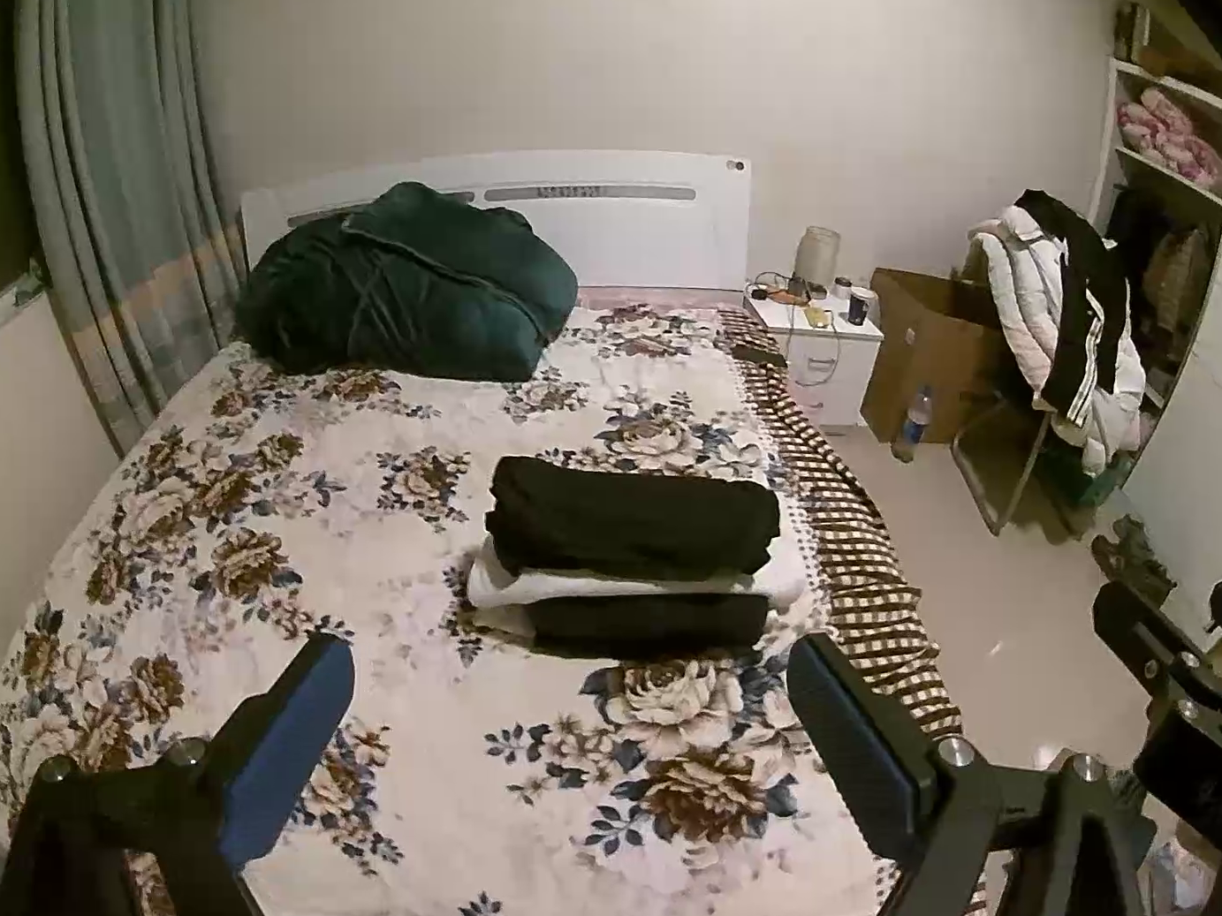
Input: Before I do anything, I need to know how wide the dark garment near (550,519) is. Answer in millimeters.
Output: about 130 mm
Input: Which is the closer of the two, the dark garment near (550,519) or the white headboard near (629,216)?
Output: the dark garment
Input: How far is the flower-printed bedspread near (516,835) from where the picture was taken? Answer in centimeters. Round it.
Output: about 51 cm
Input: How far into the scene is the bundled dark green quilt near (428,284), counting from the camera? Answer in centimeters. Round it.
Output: about 120 cm
